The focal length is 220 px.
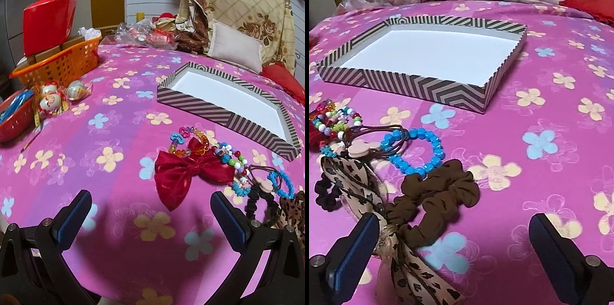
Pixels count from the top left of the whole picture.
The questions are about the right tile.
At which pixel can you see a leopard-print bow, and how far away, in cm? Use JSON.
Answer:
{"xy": [413, 278], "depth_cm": 11.3}

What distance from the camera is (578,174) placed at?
0.598ft

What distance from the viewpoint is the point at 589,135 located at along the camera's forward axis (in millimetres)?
211

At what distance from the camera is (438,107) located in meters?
0.254

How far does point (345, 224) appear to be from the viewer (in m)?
0.167

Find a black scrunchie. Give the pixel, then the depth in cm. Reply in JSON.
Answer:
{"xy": [327, 193], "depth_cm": 18.3}

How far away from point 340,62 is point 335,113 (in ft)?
0.596

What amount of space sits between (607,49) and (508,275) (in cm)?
48.5

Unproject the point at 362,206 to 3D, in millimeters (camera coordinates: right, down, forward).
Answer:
(-73, 40, 146)

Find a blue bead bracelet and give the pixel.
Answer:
(413, 151)

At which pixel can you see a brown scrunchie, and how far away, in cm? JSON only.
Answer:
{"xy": [445, 193], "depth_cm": 15.6}

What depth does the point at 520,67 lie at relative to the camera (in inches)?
11.92

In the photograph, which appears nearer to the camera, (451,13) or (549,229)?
(549,229)

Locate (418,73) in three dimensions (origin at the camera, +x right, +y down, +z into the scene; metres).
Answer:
(-0.063, -0.119, 0.307)

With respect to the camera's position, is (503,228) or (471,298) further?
(503,228)

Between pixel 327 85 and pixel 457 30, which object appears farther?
pixel 457 30

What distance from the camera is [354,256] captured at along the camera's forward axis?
73 millimetres

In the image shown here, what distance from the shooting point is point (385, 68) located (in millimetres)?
329

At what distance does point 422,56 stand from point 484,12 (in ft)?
0.816

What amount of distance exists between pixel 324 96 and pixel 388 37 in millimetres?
222

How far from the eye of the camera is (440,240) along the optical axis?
15.6 cm
